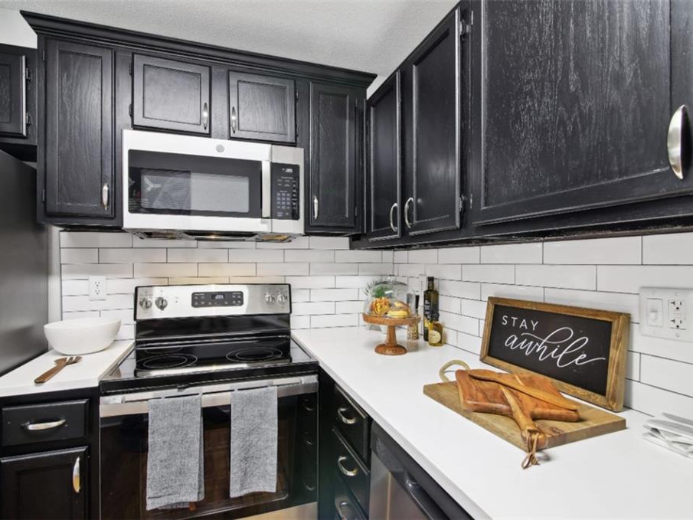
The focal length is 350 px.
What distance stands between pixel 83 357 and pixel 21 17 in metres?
1.60

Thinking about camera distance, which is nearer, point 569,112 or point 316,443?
point 569,112

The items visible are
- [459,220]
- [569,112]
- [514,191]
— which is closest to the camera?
[569,112]

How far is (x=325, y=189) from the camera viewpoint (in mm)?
1819

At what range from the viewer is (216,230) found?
5.23ft

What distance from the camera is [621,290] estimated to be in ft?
3.33

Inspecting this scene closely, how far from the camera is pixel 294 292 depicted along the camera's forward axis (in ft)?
6.90

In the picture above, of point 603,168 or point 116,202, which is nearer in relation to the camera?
point 603,168

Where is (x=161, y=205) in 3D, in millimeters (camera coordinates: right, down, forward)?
(-808, -237, 1492)

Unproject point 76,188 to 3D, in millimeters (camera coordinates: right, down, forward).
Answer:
(-1146, -305, 1441)

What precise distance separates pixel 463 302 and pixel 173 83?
65.9 inches

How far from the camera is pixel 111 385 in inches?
50.4

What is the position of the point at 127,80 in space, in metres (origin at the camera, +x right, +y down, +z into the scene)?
(-0.96, -0.78, 1.50)

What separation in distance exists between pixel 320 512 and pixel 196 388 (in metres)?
0.78

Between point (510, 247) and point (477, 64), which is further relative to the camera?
point (510, 247)

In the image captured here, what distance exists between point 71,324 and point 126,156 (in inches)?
32.2

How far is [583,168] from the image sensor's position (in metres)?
0.75

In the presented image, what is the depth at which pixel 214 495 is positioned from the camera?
1401mm

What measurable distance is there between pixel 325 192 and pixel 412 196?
55 centimetres

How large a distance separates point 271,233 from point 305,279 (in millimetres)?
530

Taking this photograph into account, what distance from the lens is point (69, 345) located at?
4.91 ft

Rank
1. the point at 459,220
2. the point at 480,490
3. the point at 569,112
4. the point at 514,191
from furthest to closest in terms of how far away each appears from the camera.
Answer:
the point at 459,220 > the point at 514,191 > the point at 569,112 > the point at 480,490

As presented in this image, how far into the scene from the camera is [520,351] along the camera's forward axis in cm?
127
